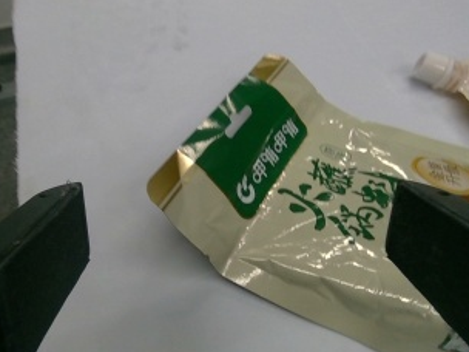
Q1. To put a marker next to the white ribbed cap at [434, 65] on the side farthest from the packet at [270, 187], should it go on the right or left of the white ribbed cap at [434, 65] in the photo?
A1. right

Q2. Would sliding the white ribbed cap at [434, 65] rightward in the image start closing the horizontal gap to the packet at [270, 187]?
A2. no

